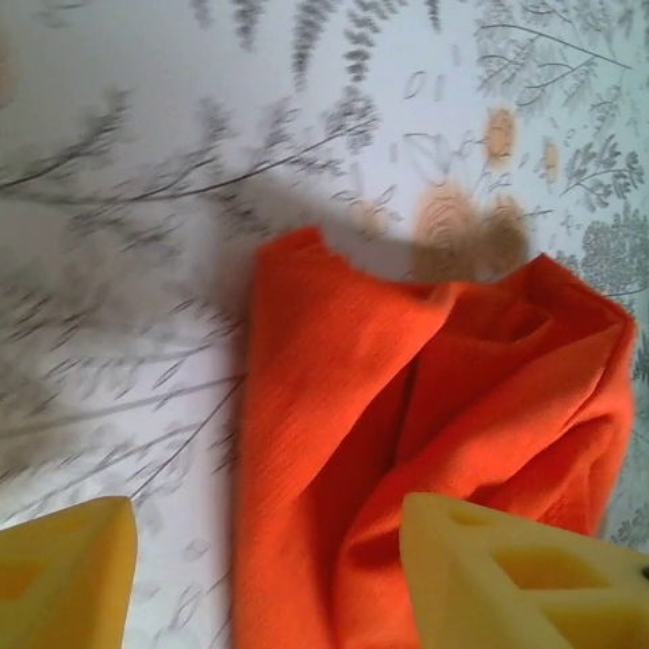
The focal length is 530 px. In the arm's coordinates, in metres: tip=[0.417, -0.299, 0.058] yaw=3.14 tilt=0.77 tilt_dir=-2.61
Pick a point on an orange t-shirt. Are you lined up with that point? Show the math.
Orange t-shirt: at (430, 421)
Going straight down, the gripper lands at: (164, 463)
Error right in the picture ≈ 0.077 m
Error up in the picture ≈ 0.000 m
Picture right, in the arm's axes = (cos(yaw), sin(yaw)) = (cos(3.14), sin(3.14)) = (-1.000, 0.002)
Picture up, in the arm's axes = (-sin(yaw), cos(yaw)) = (-0.002, -1.000)
Move = error right · picture right + error up · picture up = 0.077 · (-1.000, 0.002) + 0.000 · (-0.002, -1.000) = (-0.077, 0.000) m
Goal = tip + move = (0.417, -0.299) + (-0.077, 0.000) = (0.340, -0.299) m
Distance to move = √((-0.077)² + 0.000²) = 0.077 m
Lined up (within 0.02 m)? 0.077 ≥ 0.02, so no
